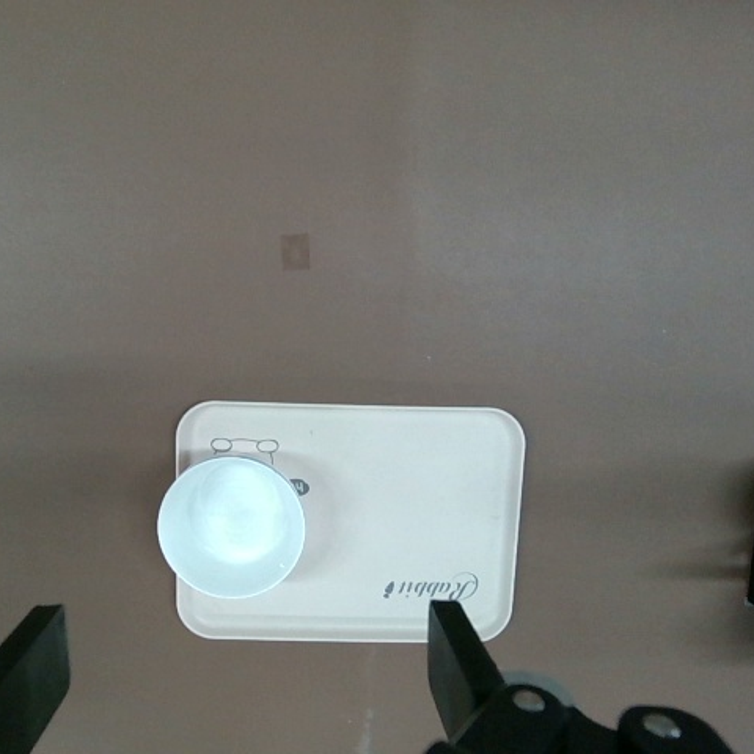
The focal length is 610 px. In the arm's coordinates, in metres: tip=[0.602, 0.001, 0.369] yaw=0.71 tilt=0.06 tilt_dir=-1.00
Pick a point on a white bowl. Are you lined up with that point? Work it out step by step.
White bowl: at (230, 514)
Going straight down, the gripper lands at: (281, 393)
Gap right in the picture: about -0.046 m
Gap up in the picture: about -0.103 m
Picture right, in the arm's axes = (cos(yaw), sin(yaw)) = (cos(0.71), sin(0.71)) = (0.758, 0.652)
Picture up, in the arm's axes = (-sin(yaw), cos(yaw)) = (-0.652, 0.758)
Move = gap right * picture right + gap up * picture up = -0.046 * (0.758, 0.652) + (-0.103) * (-0.652, 0.758) = (0.032, -0.108) m
Goal = tip + move = (0.602, 0.001) + (0.032, -0.108) = (0.634, -0.107) m
Distance to move = sqrt(0.032^2 + (-0.108)^2) = 0.113 m
Lined up (within 0.02 m)? 0.113 >= 0.02, so no
